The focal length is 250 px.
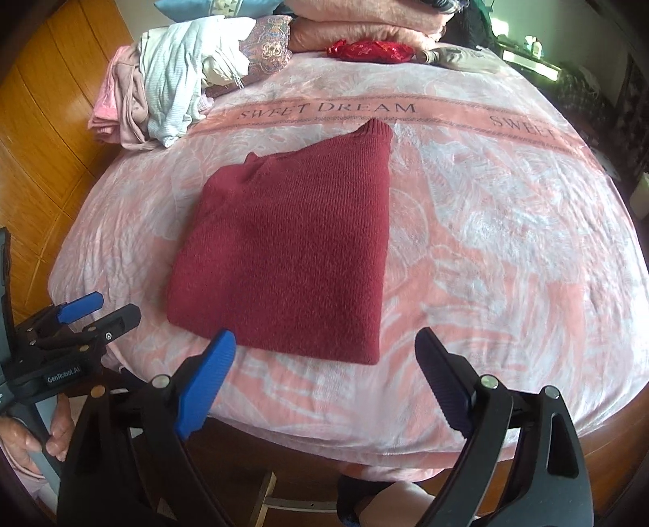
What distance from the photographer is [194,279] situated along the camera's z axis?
0.237 meters

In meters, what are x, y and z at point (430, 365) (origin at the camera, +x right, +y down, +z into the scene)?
(0.046, 0.044, 0.094)

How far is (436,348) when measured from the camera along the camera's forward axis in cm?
9.2

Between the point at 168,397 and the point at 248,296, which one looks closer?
the point at 168,397

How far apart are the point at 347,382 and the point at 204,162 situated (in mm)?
475

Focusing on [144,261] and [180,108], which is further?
[180,108]

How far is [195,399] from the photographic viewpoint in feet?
0.234

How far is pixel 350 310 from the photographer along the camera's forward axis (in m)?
0.211

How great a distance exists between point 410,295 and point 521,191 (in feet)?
0.828

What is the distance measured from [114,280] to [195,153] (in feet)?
1.077

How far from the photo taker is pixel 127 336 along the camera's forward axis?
28.4cm

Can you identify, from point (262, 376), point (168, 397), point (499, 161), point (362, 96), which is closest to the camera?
point (168, 397)

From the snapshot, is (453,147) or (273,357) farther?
(453,147)

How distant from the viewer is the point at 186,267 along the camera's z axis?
0.236 metres

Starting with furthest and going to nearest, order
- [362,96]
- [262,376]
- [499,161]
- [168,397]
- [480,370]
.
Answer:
[362,96] → [499,161] → [262,376] → [480,370] → [168,397]

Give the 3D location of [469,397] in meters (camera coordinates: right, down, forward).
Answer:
(0.048, 0.045, 0.064)

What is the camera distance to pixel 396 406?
19.9cm

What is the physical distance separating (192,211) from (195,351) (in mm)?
235

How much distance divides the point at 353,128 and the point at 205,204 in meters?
0.285

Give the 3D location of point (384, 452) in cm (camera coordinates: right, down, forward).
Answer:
(6.1, 19.5, 19.6)

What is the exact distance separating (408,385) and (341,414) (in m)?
0.069

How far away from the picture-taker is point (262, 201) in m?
0.262

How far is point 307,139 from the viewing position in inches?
15.82
